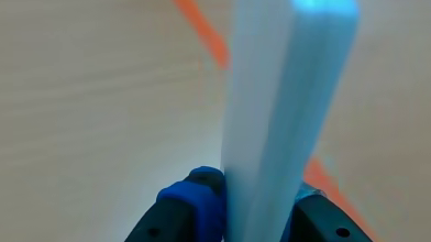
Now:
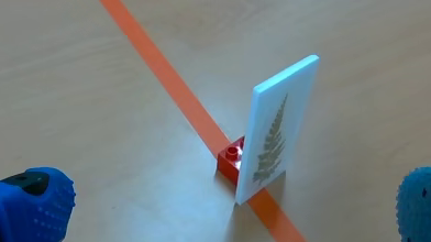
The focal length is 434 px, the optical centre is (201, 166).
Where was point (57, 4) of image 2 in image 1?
[142, 22]
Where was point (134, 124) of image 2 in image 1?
hidden
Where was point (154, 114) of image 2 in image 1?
hidden
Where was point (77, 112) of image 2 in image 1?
[165, 144]
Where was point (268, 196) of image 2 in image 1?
out of view
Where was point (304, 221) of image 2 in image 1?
out of view
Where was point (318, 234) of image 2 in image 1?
out of view
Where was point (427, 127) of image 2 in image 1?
out of view
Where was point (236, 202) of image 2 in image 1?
out of view
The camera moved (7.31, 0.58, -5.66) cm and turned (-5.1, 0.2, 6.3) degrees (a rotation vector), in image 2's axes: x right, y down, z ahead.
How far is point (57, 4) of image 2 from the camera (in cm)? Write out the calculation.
In image 1: (142, 22)
Lens distortion: small
Without the rotation = (142, 22) rotated by (5.1, -0.2, -6.3) degrees = (120, -15)
Disparity in x = 120 - 57 = 63 px
Pixels from centre = 120 - 201 = -81 px
Depth = (focal length · move right - pixels from centre · move ahead) / disparity = (434 · 7.31 - (-81) · (-5.66)) / 63 = (3172.54 - 458.46) / 63 = 2714.08 / 63 = 43.1 cm
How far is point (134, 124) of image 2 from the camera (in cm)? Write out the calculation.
In image 1: hidden, so can't triangulate
Depth by eye ≈ 35.2 cm
